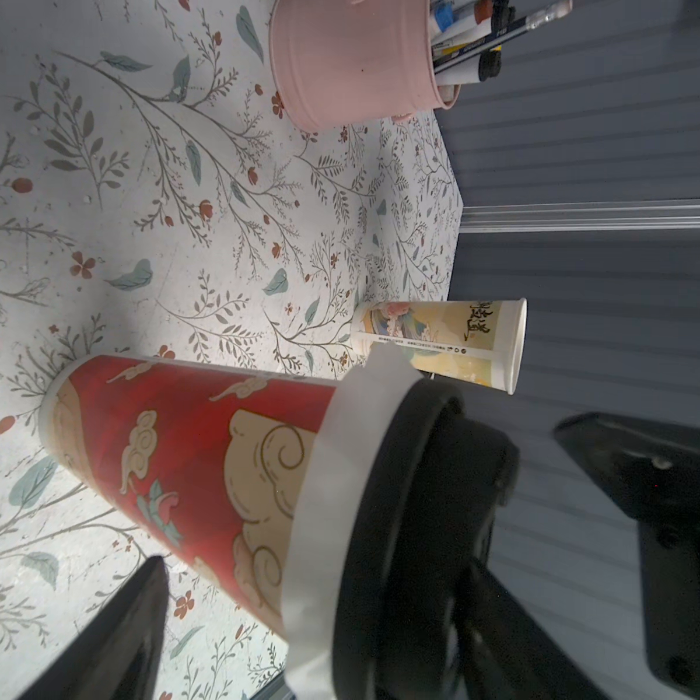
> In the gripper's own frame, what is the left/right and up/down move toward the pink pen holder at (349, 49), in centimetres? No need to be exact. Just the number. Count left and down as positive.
[-3, -14]
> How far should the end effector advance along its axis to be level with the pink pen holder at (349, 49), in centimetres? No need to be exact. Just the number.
25
